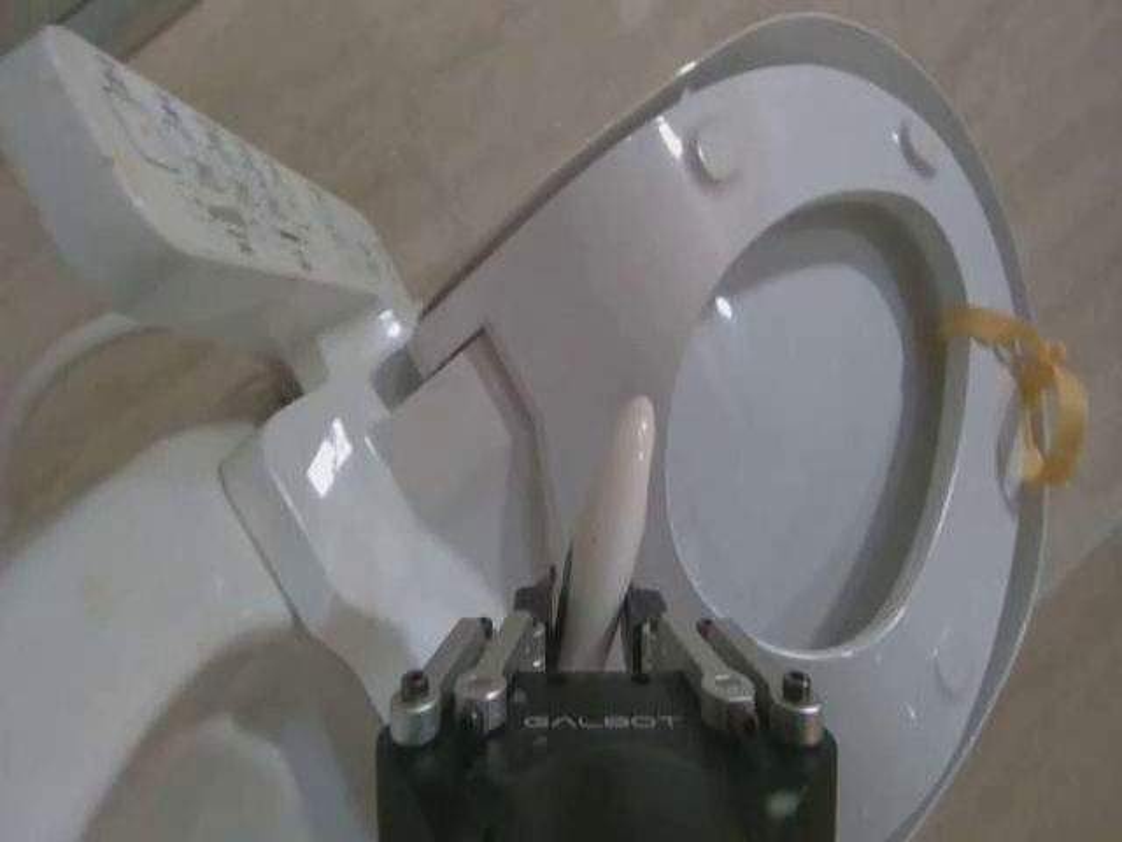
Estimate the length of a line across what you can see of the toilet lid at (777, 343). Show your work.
Actual size ≈ 40.2 cm
Endpoints: (597, 147), (1026, 614)
Apparent size = √((1026 − 597)² + (614 − 147)²) = 634 px
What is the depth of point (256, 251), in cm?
23.2
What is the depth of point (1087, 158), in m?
0.777
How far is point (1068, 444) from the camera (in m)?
0.410
